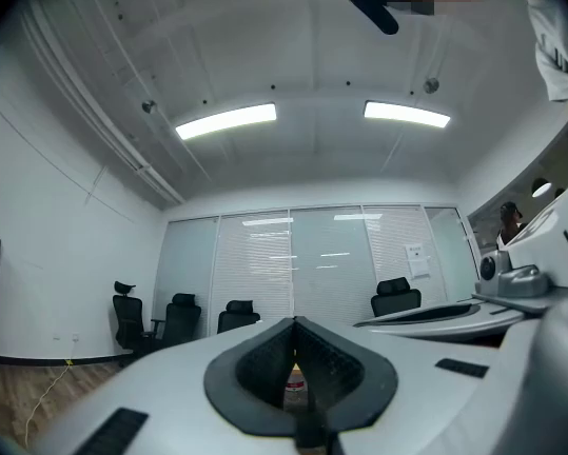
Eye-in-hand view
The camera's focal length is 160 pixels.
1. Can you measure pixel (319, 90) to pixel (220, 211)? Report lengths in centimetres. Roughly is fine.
Estimated: 232 centimetres.
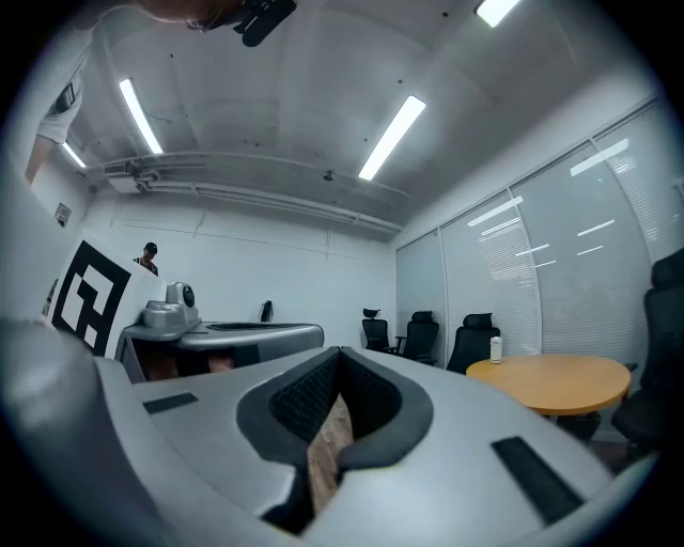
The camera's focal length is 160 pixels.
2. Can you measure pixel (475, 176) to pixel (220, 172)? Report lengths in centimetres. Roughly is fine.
Estimated: 427 centimetres.
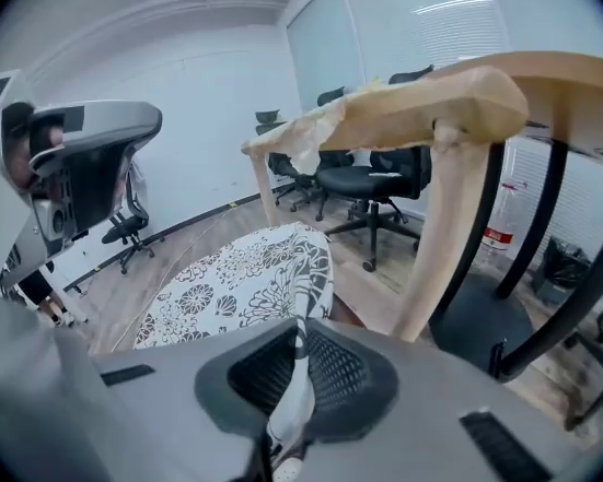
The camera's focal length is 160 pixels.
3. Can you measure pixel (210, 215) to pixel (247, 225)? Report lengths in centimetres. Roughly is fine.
Estimated: 86 centimetres.
